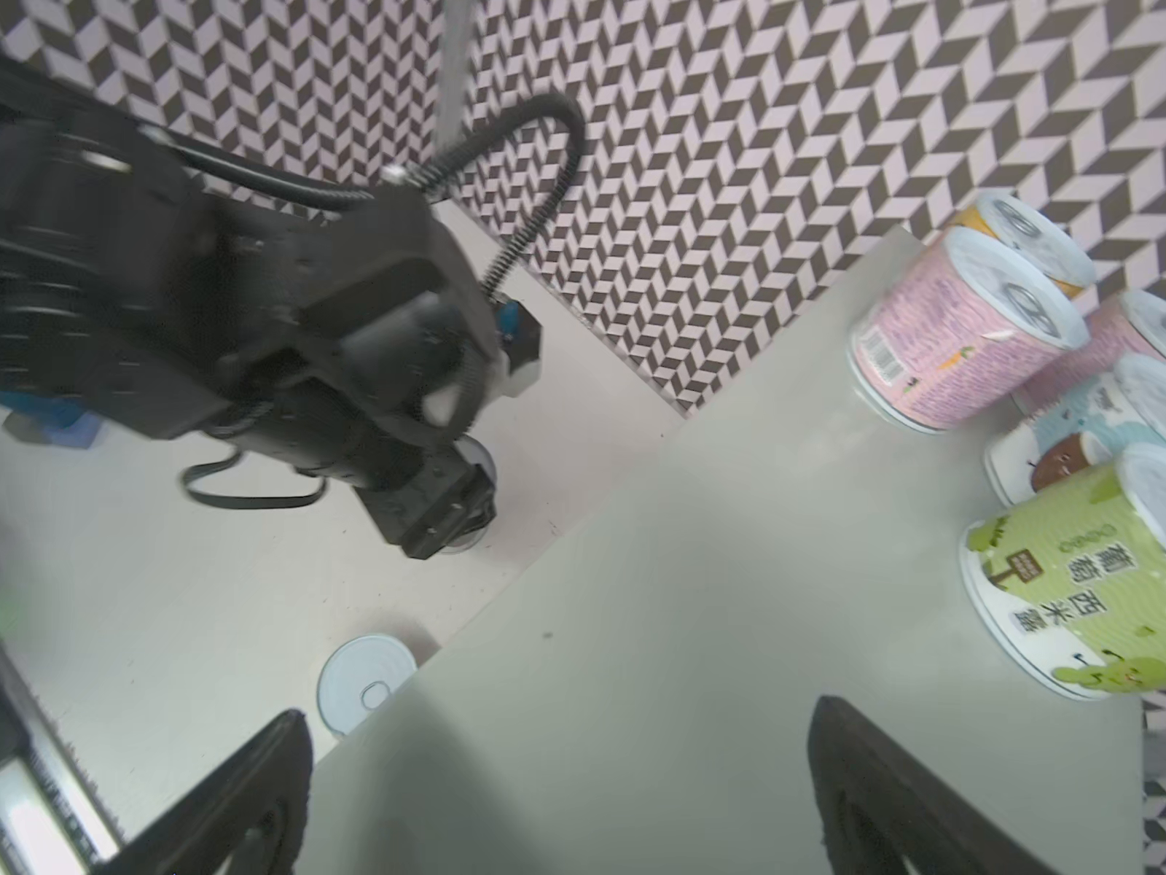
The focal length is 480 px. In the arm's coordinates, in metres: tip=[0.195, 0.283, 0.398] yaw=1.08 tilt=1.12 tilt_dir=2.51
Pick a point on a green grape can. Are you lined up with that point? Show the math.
Green grape can: pixel (1080, 566)
Spot straight below the gripper: (483, 758)
Error right in the image: about 0.207 m
Error up in the image: about 0.055 m
Image right, in the arm's axes = (cos(yaw), sin(yaw)) = (cos(1.08), sin(1.08)) = (0.471, 0.882)
Image up, in the arm's axes = (-sin(yaw), cos(yaw)) = (-0.882, 0.471)
Move = error right * image right + error up * image up = 0.207 * (0.471, 0.882) + 0.055 * (-0.882, 0.471) = (0.049, 0.208) m
Target = tip + move = (0.195, 0.283) + (0.049, 0.208) = (0.244, 0.491) m
Length of the move = sqrt(0.049^2 + 0.208^2) = 0.214 m
Lined up (within 0.02 m)? 0.214 >= 0.02, so no
